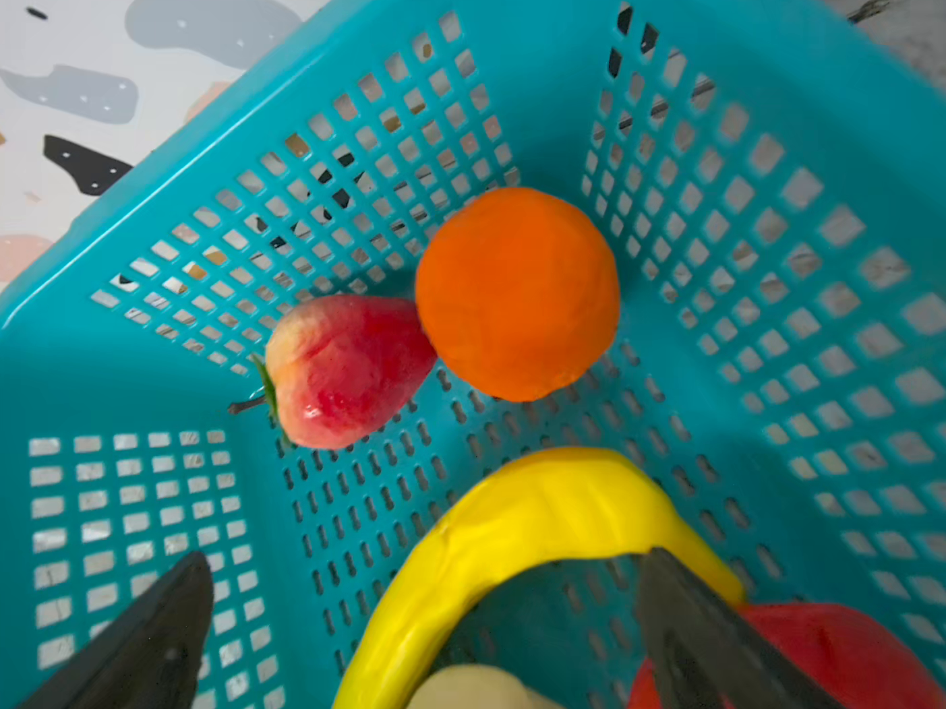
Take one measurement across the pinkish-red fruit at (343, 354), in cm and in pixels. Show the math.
True span ~ 5.4 cm
Endpoints: (320, 298), (376, 430)
Apparent span = sqrt((376 - 320)**2 + (430 - 298)**2) = 143 px
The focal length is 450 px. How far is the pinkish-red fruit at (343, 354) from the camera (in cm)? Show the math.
Distance from the camera = focal length * true span / apparent span = 450 * 5.4 / 143 = 17.0 cm
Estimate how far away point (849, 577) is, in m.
0.135
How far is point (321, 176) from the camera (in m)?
0.176
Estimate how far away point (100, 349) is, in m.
0.185
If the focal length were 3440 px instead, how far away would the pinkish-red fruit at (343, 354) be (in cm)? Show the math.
Distance from the camera = focal length * true span / apparent span = 3440 * 5.4 / 143 = 129.9 cm
